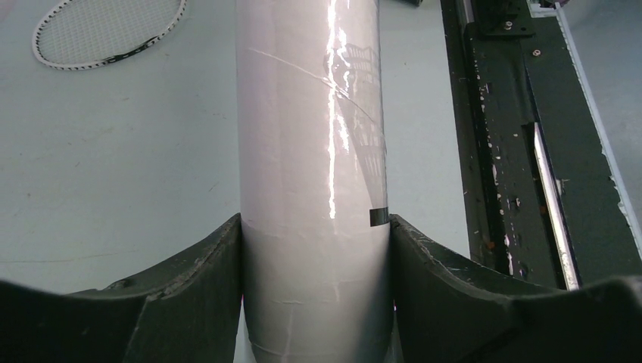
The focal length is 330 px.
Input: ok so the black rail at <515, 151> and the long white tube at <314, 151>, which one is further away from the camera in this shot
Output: the black rail
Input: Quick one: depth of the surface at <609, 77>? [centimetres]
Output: 39.3 centimetres
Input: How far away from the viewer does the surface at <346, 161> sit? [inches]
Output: 4.4 inches
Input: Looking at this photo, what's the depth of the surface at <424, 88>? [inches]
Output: 16.1 inches
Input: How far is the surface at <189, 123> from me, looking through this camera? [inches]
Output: 16.3 inches
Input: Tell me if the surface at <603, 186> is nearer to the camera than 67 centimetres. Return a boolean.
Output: true
